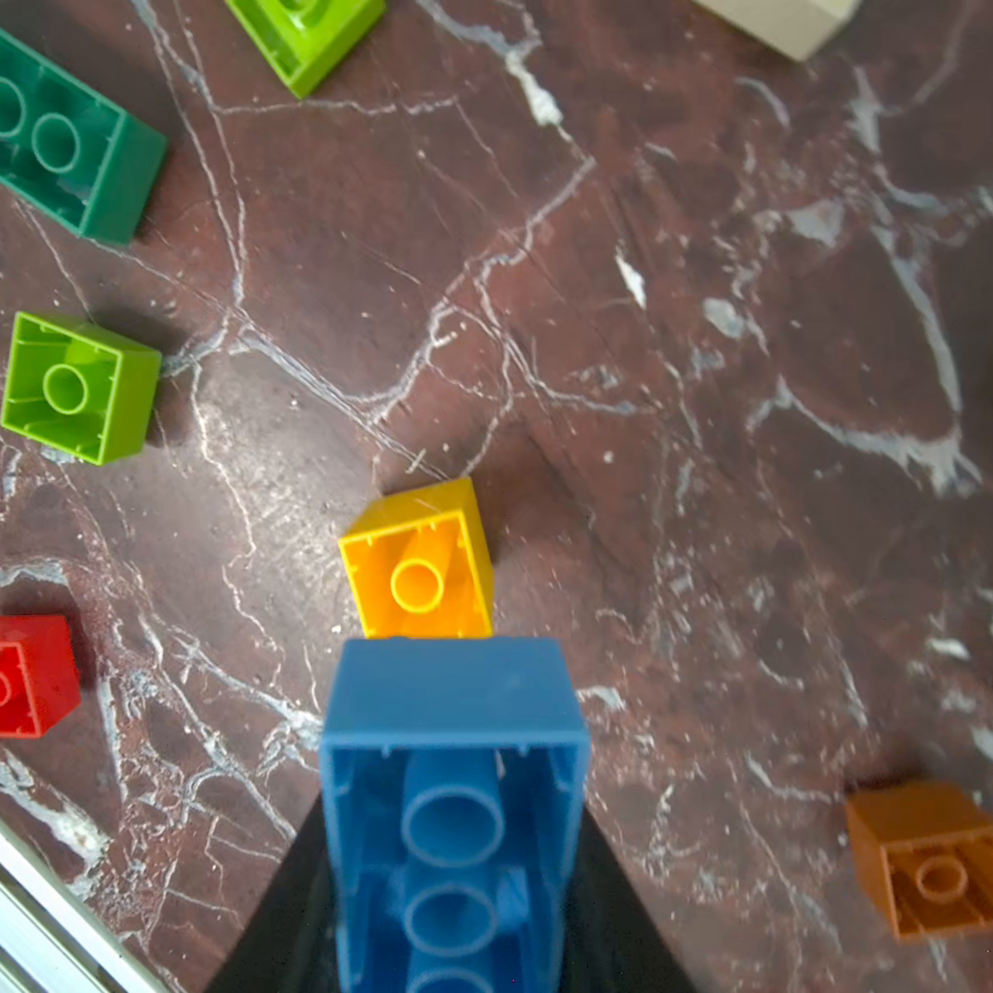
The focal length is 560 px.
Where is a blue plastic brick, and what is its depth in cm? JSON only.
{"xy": [456, 742], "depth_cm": 6.6}
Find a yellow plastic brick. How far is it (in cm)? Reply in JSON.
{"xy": [418, 563], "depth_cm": 13.9}
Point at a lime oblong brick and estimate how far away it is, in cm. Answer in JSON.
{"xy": [81, 377], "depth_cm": 15.6}
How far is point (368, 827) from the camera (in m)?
0.079
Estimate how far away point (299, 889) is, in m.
0.070
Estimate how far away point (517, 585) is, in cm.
18.0
